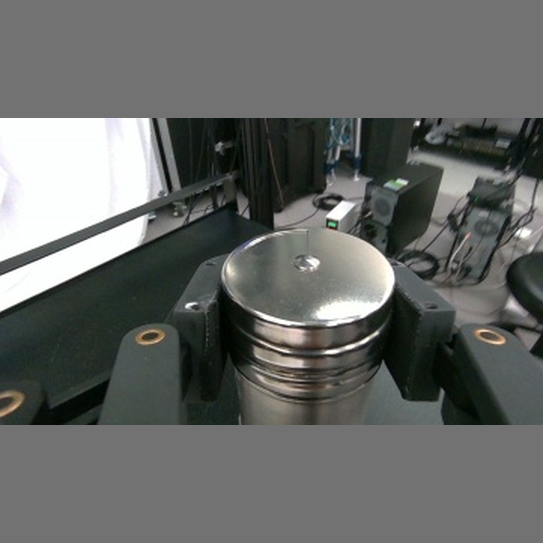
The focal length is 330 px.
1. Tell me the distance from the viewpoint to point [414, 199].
Depth: 1.47 m.
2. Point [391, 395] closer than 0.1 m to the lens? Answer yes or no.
No
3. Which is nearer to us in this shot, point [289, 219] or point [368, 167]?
Point [289, 219] is nearer.
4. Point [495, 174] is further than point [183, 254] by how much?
My estimate is 2.00 m.
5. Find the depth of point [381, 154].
Somewhere near 2.13 m.
